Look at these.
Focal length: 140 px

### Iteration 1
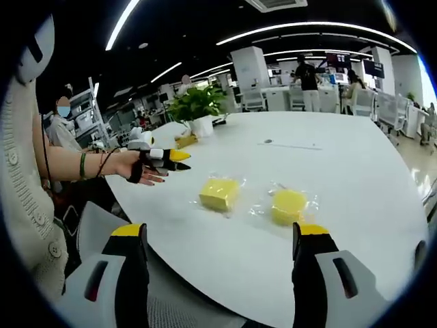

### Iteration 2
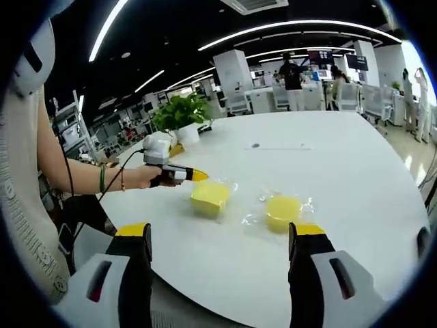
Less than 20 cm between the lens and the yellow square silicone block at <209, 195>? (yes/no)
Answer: No
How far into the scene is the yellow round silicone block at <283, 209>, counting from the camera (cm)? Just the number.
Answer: 26.3
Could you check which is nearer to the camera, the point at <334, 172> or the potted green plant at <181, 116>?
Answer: point at <334, 172>
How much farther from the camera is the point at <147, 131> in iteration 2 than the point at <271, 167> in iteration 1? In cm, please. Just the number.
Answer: 513.4
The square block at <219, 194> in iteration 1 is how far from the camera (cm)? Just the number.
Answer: 35.4
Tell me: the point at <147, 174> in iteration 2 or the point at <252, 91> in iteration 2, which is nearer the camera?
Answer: point at <147, 174> in iteration 2
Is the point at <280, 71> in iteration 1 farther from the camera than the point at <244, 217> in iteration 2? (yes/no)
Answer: Yes
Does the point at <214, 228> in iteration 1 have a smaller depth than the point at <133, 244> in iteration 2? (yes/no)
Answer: No
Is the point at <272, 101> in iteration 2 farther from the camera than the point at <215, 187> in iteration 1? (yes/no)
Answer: Yes
